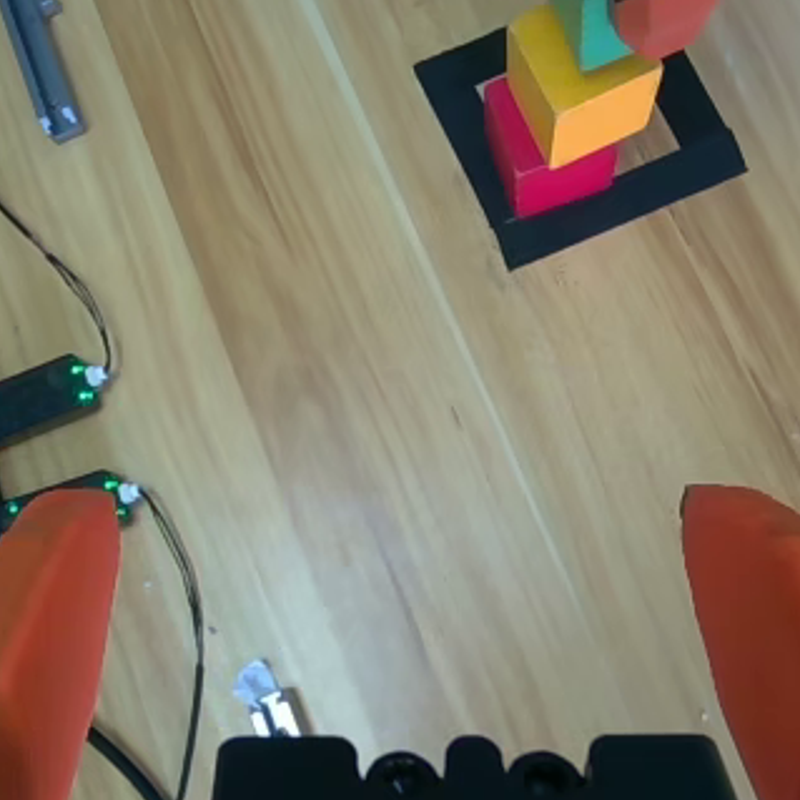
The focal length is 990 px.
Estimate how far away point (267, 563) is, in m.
0.395
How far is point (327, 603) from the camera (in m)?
0.389
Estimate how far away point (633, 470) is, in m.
0.379
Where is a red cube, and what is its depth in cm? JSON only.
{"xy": [540, 189], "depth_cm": 38.1}
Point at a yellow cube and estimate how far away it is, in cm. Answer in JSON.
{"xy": [578, 114], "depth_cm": 32.7}
